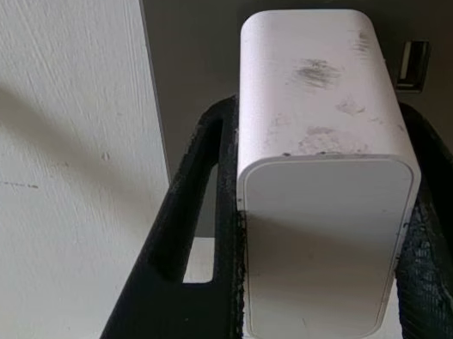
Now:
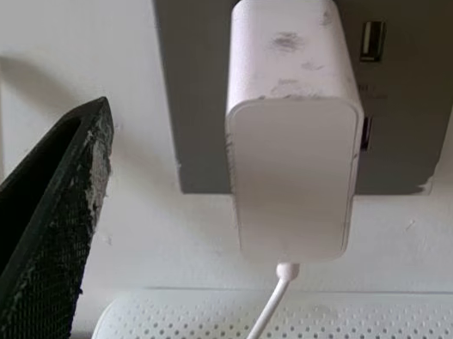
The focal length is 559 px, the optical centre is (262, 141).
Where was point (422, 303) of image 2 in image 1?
out of view
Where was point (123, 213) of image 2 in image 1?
[111, 252]
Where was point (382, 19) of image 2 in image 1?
[427, 38]
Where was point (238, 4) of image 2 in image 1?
[249, 20]
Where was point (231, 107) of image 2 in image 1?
[245, 163]
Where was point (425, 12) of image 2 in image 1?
out of view
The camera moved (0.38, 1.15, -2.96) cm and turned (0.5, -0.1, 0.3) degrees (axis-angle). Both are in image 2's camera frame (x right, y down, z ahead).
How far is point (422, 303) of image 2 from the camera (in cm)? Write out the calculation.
Same point in image 1: out of view, so can't triangulate
Depth by eye: about 24.8 cm
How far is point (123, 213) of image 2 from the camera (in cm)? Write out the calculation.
Same point in image 1: (111, 252)
Lens distortion: small
With the camera's turn undone = (111, 252) rotated by (-0.5, 0.1, -0.3) degrees = (112, 258)
Shift in y = 258 - 213 = 45 px
Pixels from centre = 258 - 141 = 117 px
Depth = (focal length * move down - pixels from centre * move ahead) / shift = (559 * 1.15 - 117 * (-2.96)) / 45 = (642.85 - (-346.32)) / 45 = 989.17 / 45 = 22.0 cm
